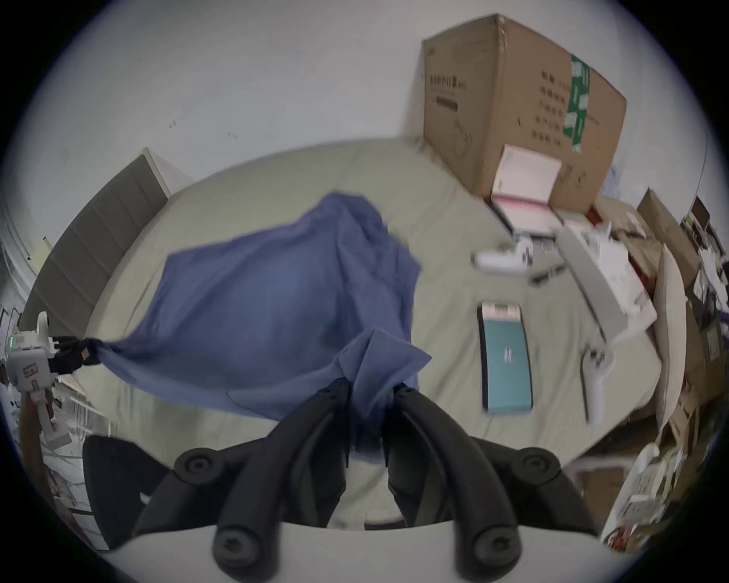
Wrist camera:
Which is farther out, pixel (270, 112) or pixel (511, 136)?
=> Pixel (270, 112)
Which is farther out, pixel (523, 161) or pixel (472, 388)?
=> Pixel (523, 161)
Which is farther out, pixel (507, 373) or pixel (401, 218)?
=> Pixel (401, 218)
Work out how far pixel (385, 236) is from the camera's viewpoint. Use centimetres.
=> 38.8 centimeters
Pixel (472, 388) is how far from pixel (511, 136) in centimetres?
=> 54.5 centimeters
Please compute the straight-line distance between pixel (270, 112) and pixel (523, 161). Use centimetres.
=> 102.4 centimeters
